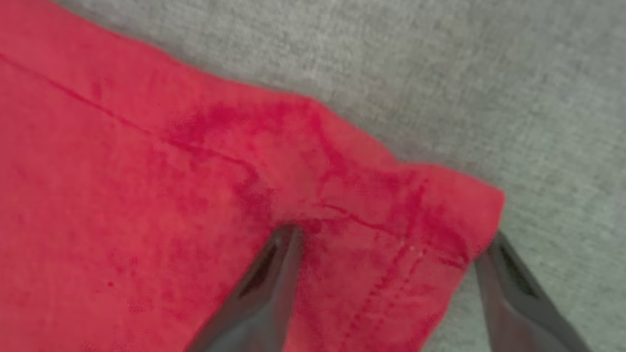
Pixel [577, 107] sits 8.7 centimetres from the camera.
In this image, the depth of pixel [366, 218] is roughly 9.5 centimetres.
Straight-line distance, pixel [496, 6] to pixel [358, 294]: 6.9 centimetres.
The range from the camera to pixel [471, 102] is 8.9 centimetres.
Pixel [547, 320] lies at a distance from pixel [471, 102] of about 4.6 centimetres.
The photo places pixel [496, 6] at a depth of 8.6 centimetres.
